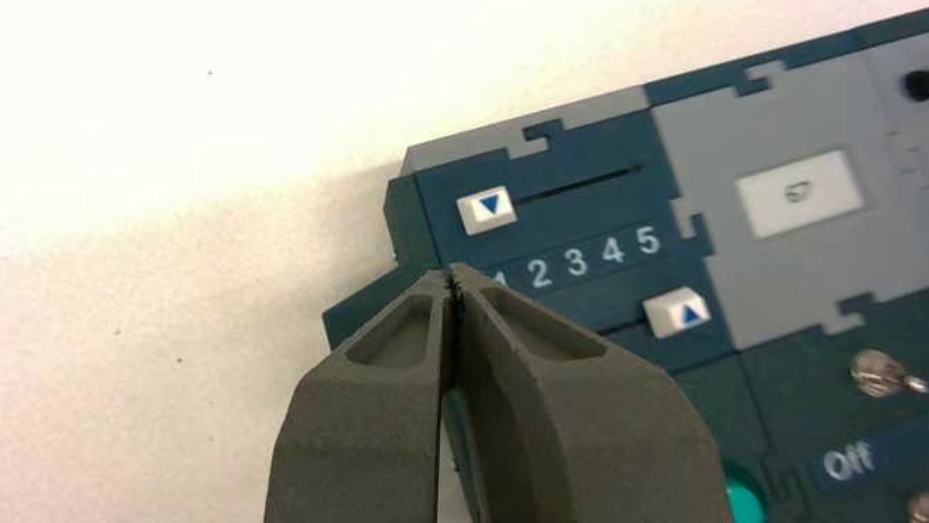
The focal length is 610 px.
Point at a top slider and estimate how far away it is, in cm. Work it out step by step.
Location: (486, 208)
Edge pixels: (461, 218), (510, 202)
Size in the image = sqrt((510 - 461)^2 + (218 - 202)^2) = 52 px
Physical size: about 1.9 cm
Distance from the camera = focal length * physical size / size in the image = 610 * 1.9 / 52 = 22.3 cm
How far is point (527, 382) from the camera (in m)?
0.083
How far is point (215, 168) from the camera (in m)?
0.314
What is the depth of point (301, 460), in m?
0.070
